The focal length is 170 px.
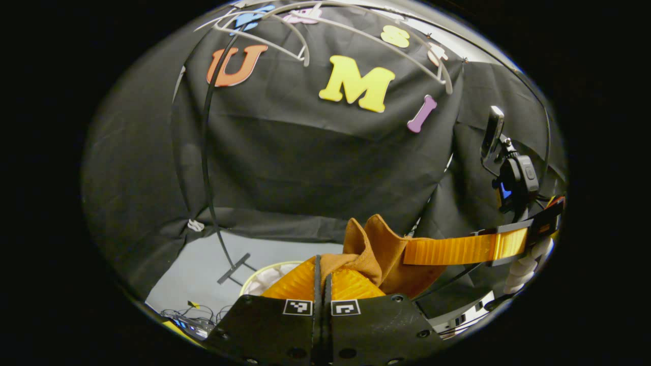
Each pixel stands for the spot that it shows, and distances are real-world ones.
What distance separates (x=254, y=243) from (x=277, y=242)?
168 mm

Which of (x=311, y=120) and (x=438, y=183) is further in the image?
(x=438, y=183)

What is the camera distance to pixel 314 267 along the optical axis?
0.366ft

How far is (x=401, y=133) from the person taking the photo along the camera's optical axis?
0.771 meters

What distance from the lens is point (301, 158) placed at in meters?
0.777

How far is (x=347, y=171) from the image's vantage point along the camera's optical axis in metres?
0.856

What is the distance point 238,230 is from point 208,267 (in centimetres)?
38.9

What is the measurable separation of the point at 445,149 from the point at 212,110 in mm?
1298

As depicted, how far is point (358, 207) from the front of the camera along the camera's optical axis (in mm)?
1009

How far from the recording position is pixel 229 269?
0.758 meters

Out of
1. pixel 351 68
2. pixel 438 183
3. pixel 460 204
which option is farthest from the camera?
pixel 438 183

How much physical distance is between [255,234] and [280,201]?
36.6 cm

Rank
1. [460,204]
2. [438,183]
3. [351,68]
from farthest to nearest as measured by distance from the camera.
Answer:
[438,183] > [460,204] > [351,68]

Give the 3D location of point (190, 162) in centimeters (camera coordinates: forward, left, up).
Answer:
(67.5, 75.4, 14.5)

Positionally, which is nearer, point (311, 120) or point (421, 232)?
point (311, 120)

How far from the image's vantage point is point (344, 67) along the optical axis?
0.553 meters

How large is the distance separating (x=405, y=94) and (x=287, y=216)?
1071 millimetres

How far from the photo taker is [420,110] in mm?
694

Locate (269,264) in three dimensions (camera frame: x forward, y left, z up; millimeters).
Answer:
(882, 353, -568)

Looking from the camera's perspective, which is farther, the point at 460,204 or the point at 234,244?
the point at 234,244

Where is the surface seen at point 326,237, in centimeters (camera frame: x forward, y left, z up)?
(113.0, -1.2, -43.2)

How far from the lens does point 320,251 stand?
3.542ft

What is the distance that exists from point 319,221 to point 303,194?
0.284m
